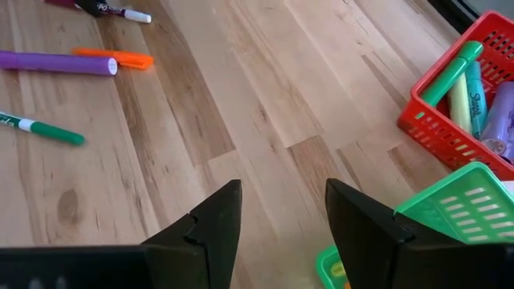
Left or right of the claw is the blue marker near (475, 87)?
right
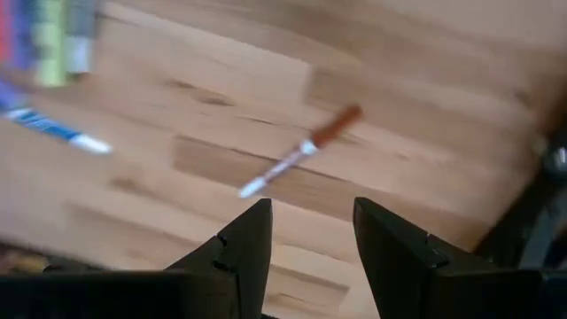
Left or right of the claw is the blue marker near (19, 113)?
left
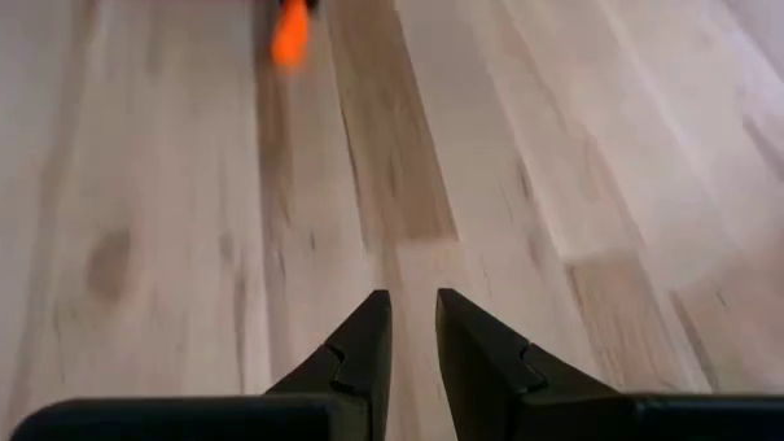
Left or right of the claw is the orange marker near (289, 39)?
left
